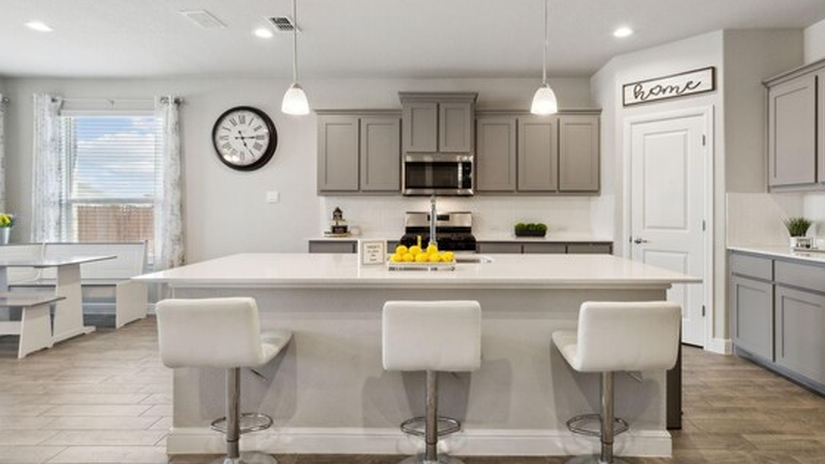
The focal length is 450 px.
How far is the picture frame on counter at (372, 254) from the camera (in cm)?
239.6
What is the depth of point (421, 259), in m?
2.326
